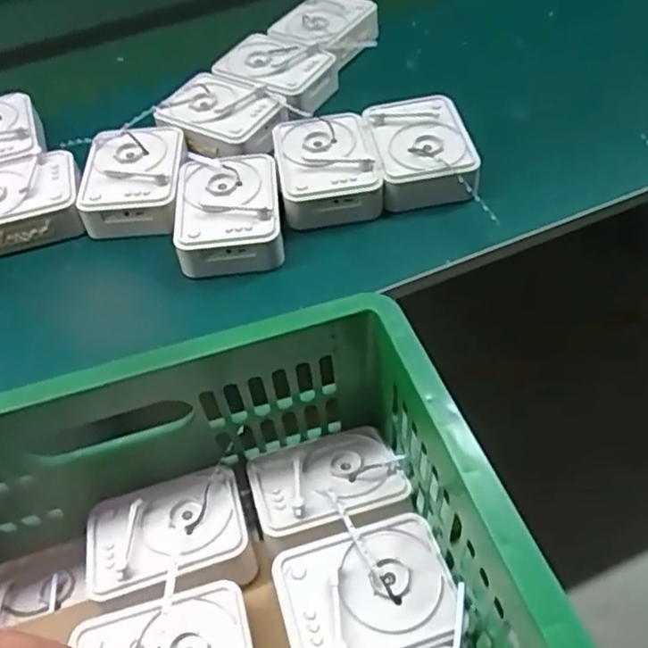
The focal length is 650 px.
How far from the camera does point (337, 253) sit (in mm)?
631

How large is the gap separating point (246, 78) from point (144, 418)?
16.65 inches

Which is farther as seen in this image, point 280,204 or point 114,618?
point 280,204

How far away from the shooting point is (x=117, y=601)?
0.485 meters

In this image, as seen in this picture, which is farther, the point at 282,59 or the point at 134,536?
the point at 282,59

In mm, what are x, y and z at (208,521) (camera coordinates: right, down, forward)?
(-93, 158, 522)

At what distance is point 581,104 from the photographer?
0.901 meters

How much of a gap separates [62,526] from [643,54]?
2.850 ft

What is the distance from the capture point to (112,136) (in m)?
0.686

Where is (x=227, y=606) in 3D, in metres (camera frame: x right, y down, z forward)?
(-0.071, 0.208, 0.480)

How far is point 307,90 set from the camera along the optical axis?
735mm

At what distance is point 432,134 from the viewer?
646 mm

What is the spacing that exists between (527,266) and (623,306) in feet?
0.940

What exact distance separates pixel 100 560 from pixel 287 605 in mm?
156

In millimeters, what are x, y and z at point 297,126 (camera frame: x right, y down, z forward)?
(-28, -207, 681)

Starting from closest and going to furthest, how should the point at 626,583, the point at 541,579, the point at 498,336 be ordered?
the point at 541,579, the point at 626,583, the point at 498,336

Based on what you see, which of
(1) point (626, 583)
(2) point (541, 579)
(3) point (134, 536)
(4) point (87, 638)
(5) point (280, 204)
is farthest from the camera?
(1) point (626, 583)

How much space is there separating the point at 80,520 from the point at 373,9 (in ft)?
2.297

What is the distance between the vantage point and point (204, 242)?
1.929ft

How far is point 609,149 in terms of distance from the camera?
962mm

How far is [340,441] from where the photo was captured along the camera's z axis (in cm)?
58.1

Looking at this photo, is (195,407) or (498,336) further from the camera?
(498,336)

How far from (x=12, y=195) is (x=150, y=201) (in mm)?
137
